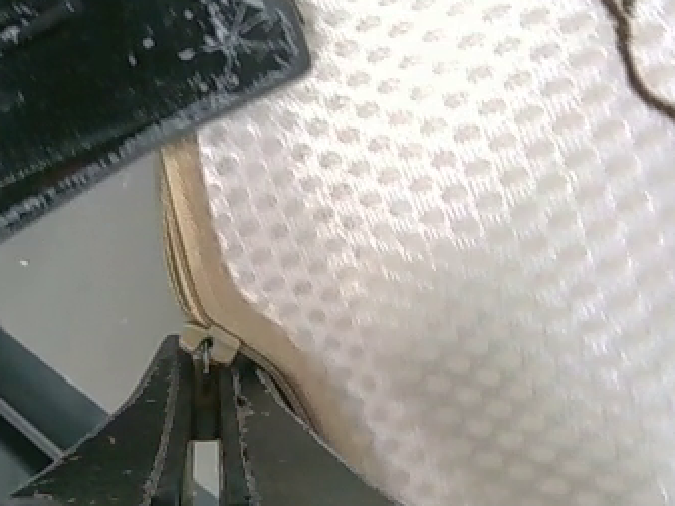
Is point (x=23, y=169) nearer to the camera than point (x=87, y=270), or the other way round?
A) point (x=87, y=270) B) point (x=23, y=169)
B
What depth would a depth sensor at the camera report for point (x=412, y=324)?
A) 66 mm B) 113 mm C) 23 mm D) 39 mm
B
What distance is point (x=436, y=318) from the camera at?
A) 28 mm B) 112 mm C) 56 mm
B
